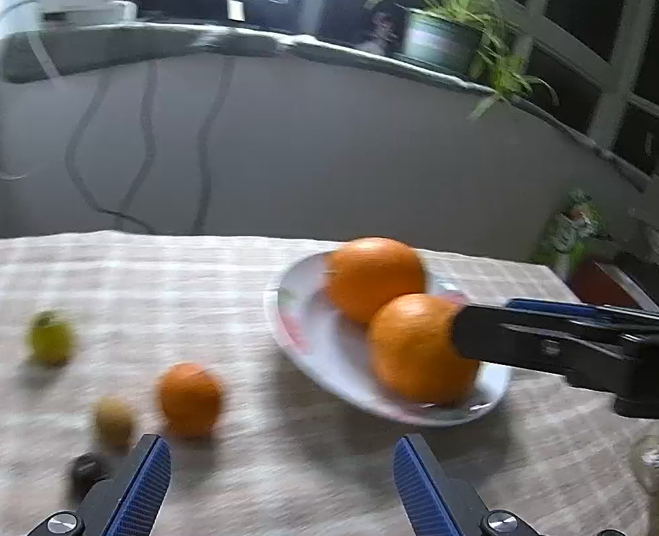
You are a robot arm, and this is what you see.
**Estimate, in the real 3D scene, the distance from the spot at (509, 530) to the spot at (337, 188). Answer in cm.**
67.7 cm

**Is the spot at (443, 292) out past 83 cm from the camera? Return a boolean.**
false

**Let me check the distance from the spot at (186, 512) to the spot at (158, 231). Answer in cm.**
55.5 cm

